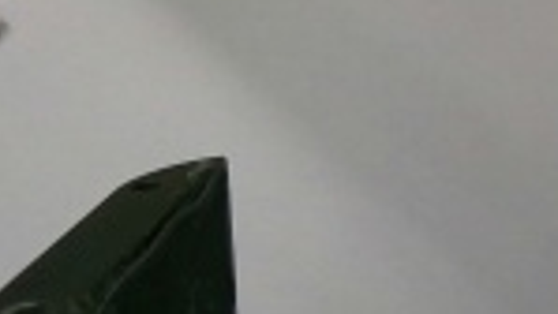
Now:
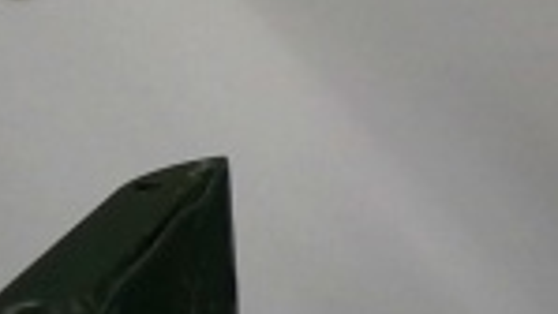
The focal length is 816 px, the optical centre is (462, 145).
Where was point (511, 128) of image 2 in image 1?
[432, 166]
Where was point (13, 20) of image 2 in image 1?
out of view
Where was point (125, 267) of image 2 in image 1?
on the gripper
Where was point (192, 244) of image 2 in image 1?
on the gripper
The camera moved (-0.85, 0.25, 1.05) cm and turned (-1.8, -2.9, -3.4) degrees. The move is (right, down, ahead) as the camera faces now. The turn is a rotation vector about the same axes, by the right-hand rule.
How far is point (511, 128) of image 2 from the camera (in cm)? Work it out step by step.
Same point in image 1: (432, 166)
Lens distortion: small
Without the rotation = (432, 166) rotated by (1.8, 2.9, 3.4) degrees = (473, 140)
Disparity in x = 473 − 511 = -38 px
Pixels from centre = 473 − 462 = 11 px
Depth = (focal length × move right − pixels from centre × move ahead) / disparity = (816 × (-0.85) − 11 × 1.05) / (-38) = (-693.6 − 11.55) / (-38) = -705.15 / (-38) = 18.6 cm
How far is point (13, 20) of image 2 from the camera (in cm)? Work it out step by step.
Same point in image 1: out of view, so can't triangulate
Estimated depth ≈ 21.2 cm
